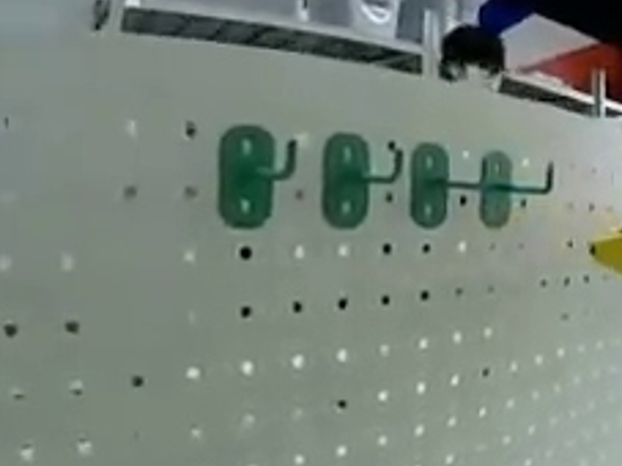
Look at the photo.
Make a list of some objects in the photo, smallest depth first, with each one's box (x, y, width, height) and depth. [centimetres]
green hook: [216, 126, 83, 102], 24.2 cm
green hook: [323, 134, 83, 96], 27.3 cm
green hook: [411, 143, 145, 85], 30.5 cm

